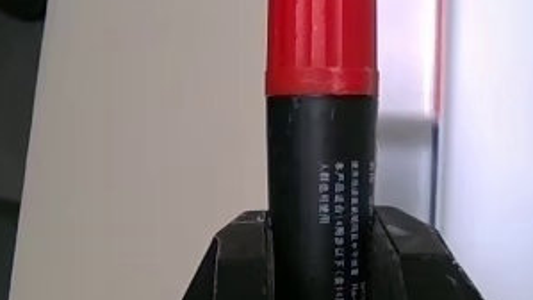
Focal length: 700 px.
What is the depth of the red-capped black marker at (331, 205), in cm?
11.1
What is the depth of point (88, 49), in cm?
19.7
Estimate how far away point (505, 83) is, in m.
0.180
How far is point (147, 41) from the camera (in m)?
0.196
